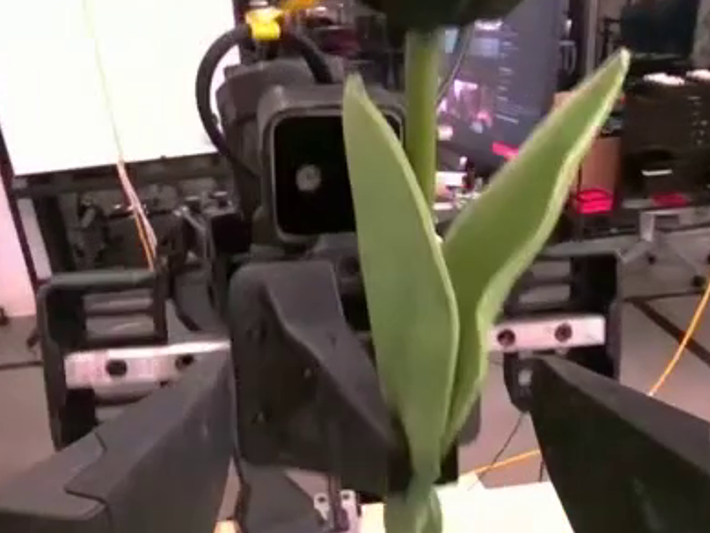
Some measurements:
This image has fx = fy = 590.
Judging by eye, the spot at x=55, y=41 is 276.7 cm from the camera.
Judging by eye, the spot at x=37, y=137 is 288.8 cm from the camera.
In this photo, of the spot at x=645, y=338 and the spot at x=106, y=455, the one closer to the camera is the spot at x=106, y=455.
The estimated depth of the spot at x=583, y=488 from the camera is 8.8 cm.
